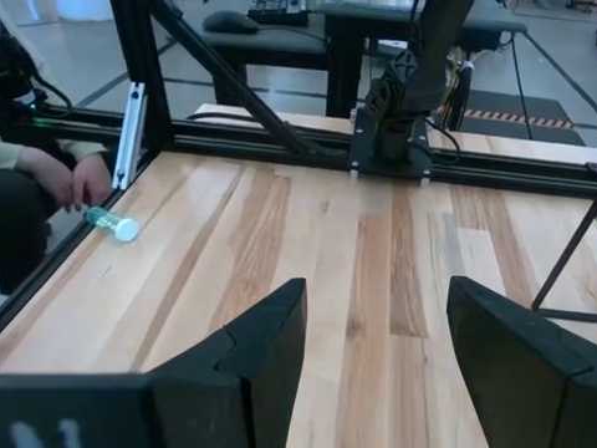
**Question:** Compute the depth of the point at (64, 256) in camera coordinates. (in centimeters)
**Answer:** 47.9 centimeters or so.

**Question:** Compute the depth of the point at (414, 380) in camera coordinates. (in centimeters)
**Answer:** 35.8 centimeters or so.

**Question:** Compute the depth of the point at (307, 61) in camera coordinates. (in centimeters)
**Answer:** 93.3 centimeters or so.

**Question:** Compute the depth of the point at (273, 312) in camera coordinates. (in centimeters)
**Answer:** 8.2 centimeters or so.

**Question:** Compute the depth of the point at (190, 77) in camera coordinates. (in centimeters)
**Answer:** 292.8 centimeters or so.

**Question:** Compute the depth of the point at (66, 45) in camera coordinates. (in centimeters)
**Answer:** 358.2 centimeters or so.

